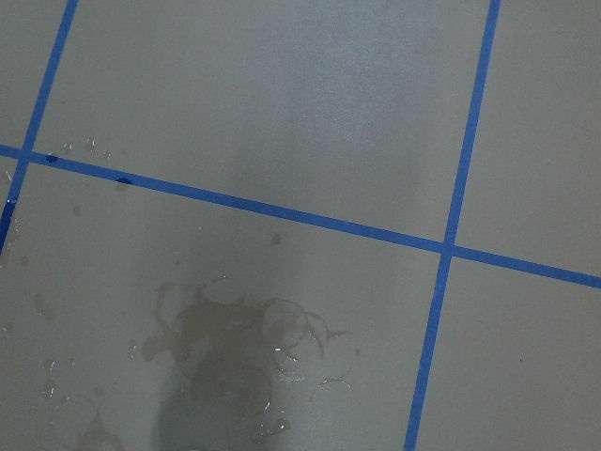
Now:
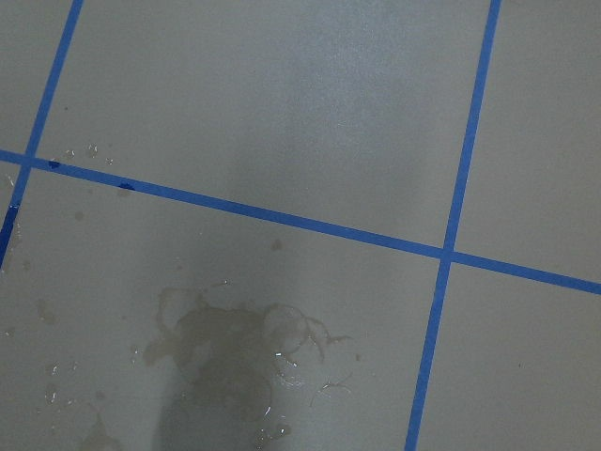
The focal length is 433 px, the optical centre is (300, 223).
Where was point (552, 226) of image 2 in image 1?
[554, 220]
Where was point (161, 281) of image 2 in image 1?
[160, 276]
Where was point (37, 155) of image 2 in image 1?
[34, 149]
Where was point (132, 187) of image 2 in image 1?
[131, 181]
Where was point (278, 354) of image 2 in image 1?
[277, 349]
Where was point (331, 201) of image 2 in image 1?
[331, 195]
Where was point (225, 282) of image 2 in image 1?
[224, 277]
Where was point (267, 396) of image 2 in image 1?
[266, 391]
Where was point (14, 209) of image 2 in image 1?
[11, 203]
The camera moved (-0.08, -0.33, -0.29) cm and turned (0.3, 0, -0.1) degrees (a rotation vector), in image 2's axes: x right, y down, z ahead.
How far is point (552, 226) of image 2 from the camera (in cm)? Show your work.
Same point in image 1: (554, 220)
Lens distortion: small
Corrected for the turn = (554, 220) rotated by (-0.3, 0, 0.1) degrees = (554, 223)
Parallax in y = 223 - 226 = -3 px, too small to triangulate
Depth ≈ 40.4 cm
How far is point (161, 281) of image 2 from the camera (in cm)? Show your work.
Same point in image 1: (160, 276)
Lens distortion: small
Corrected for the turn = (160, 276) rotated by (-0.3, 0, 0.1) degrees = (160, 278)
Parallax in y = 278 - 281 = -3 px, too small to triangulate
Depth ≈ 39.6 cm
